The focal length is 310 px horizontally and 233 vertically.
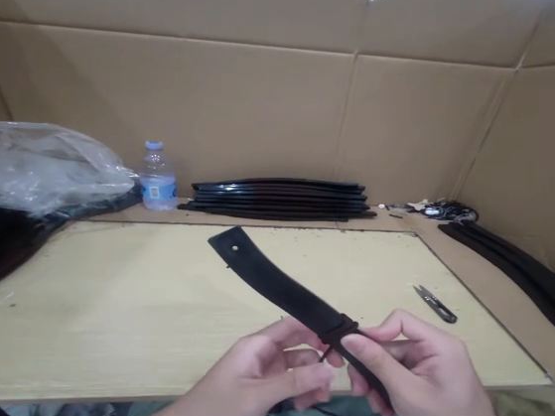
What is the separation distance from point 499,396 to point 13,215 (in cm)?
97.6

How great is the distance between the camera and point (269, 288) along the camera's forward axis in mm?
216

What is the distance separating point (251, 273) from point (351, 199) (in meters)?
0.596

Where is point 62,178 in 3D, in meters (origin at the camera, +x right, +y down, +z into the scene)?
(-0.411, -0.073, 0.640)

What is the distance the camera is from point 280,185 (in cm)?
75.7

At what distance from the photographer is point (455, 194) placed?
0.823 m

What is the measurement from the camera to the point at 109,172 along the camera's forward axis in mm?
607

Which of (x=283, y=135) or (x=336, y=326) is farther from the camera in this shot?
(x=283, y=135)

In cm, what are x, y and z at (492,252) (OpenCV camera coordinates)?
(43.6, 12.0, 60.2)

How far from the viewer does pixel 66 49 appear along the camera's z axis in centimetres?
67.1

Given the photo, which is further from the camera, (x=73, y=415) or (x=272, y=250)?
(x=73, y=415)

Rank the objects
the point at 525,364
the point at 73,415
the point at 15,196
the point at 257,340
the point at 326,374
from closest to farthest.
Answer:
1. the point at 326,374
2. the point at 257,340
3. the point at 525,364
4. the point at 15,196
5. the point at 73,415

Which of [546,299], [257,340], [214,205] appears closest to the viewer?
[257,340]

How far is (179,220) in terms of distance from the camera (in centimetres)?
70.1

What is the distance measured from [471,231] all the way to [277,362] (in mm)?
649

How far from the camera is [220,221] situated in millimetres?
698

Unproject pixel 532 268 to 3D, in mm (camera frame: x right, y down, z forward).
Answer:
(474, 148, 542)

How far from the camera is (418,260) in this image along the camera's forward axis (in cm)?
56.7

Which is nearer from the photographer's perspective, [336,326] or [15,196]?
[336,326]

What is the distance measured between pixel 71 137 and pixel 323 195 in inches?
20.21

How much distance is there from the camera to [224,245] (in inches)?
8.57

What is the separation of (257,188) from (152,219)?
0.248 meters

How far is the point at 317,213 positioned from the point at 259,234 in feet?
0.549
